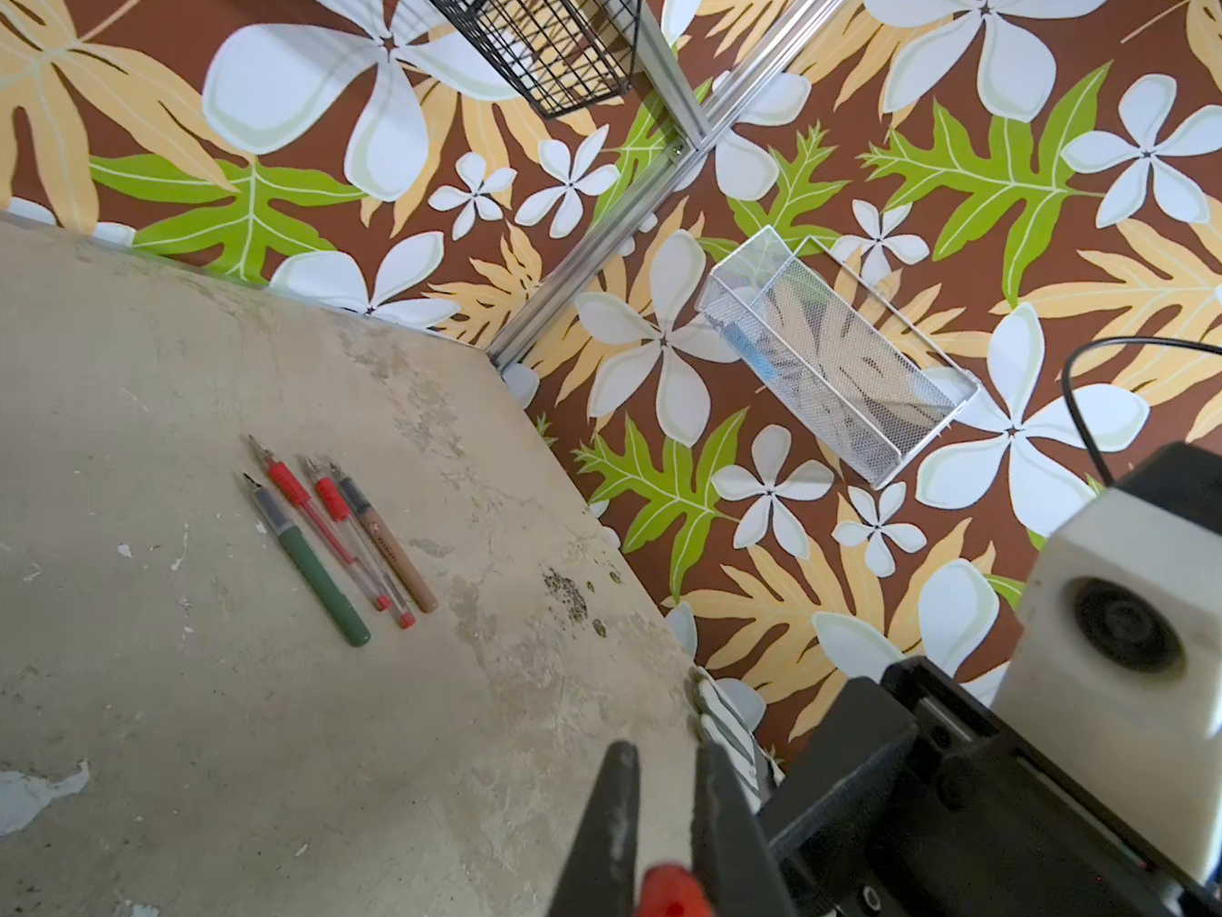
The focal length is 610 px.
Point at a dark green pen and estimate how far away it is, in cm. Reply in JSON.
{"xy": [290, 535], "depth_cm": 36.6}
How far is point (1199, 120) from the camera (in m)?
0.598
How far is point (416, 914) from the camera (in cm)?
29.1
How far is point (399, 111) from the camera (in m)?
0.521
